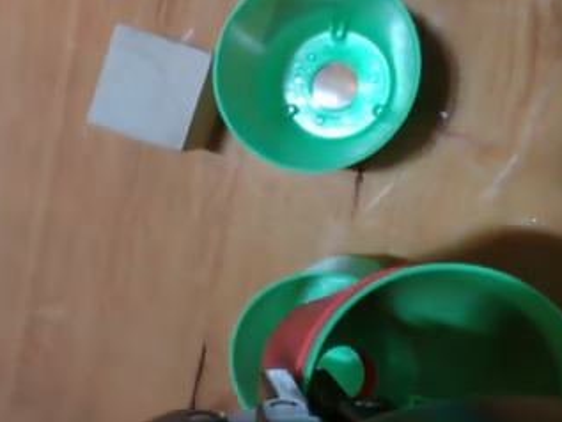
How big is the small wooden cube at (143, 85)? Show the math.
Actual span ≈ 5.0 cm
Edge pixels: (102, 72), (204, 106)
Span in pixels = sqrt((204 - 102)^2 + (106 - 72)^2) = 108 px
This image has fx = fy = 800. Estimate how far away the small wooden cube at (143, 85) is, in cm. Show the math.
Depth = focal length * actual span / span in pixels = 800 * 5.0 / 108 = 37.0 cm
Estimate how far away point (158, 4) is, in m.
0.409
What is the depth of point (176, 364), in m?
0.427
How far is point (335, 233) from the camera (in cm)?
39.4
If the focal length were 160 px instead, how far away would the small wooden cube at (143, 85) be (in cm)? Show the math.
Depth = focal length * actual span / span in pixels = 160 * 5.0 / 108 = 7.4 cm
